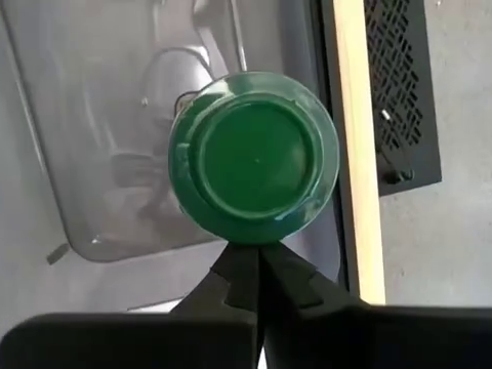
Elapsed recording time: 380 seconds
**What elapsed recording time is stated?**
380 seconds

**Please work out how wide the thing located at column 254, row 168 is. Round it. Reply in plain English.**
I'd put it at 5 cm.

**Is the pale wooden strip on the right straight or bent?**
Straight

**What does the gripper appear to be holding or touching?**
A round green dish-like object

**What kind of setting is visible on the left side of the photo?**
The left side shows a grey, sink-like basin with rounded corners.

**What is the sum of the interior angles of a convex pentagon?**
540 degrees

